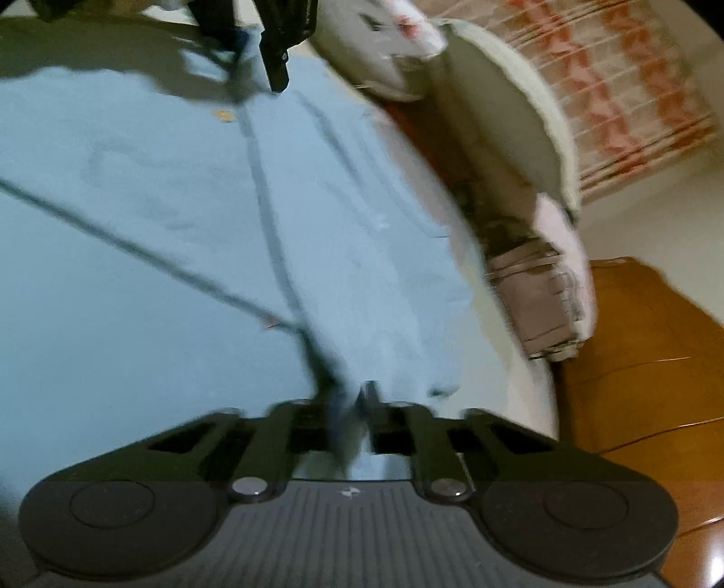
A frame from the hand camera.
> Estimate the camera's range to the spot at x=564, y=200. Reply in plain English.
The estimated depth of the spot at x=564, y=200 from the camera is 496 mm.
> How far is it from the spot at x=511, y=166 over to the spot at x=233, y=31? Reply in plain English.
Straight-line distance, the spot at x=511, y=166 to the spot at x=233, y=31: 575 mm.
> Give me the range from the camera to the spot at x=511, y=166. Reply in plain English.
In camera coordinates, the spot at x=511, y=166 has a depth of 582 mm.
> In terms of depth, which comes first from the camera: the spot at x=233, y=31 or the spot at x=426, y=75? Reply in plain English.
Looking at the spot at x=233, y=31 and the spot at x=426, y=75, the camera sits closer to the spot at x=233, y=31.
> What distance is the spot at x=492, y=192 from the camera at? Reply in plain English.
As far as I can tell, the spot at x=492, y=192 is 643 mm from the camera.
> dist the spot at x=492, y=192 to the spot at x=314, y=261? Reply in plain English.
The 3D distance between the spot at x=492, y=192 and the spot at x=314, y=261 comes to 607 mm.
